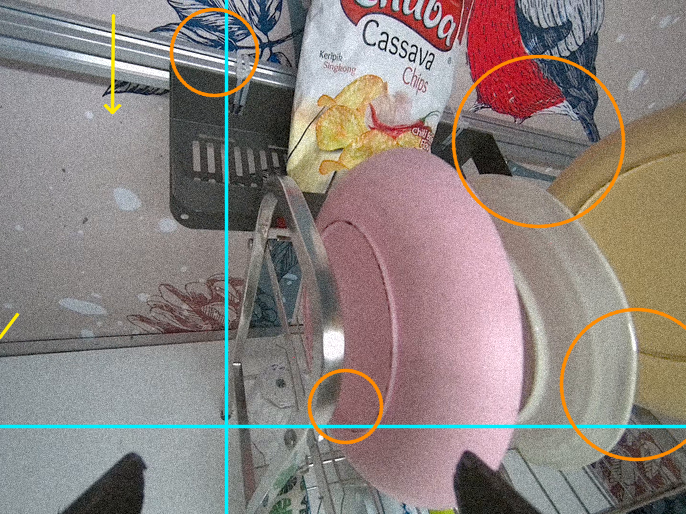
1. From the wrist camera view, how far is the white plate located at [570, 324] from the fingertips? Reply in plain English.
About 166 millimetres straight-line.
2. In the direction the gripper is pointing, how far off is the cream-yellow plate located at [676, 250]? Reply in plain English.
It's 125 millimetres.
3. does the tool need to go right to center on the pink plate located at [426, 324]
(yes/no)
Yes.
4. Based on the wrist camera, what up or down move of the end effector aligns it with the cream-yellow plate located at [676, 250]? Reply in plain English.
Just 12 millimetres up.
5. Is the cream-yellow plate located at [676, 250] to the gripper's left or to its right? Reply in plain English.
Right, no doubt.
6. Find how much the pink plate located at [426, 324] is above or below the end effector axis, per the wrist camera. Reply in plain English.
Just 12 millimetres up.
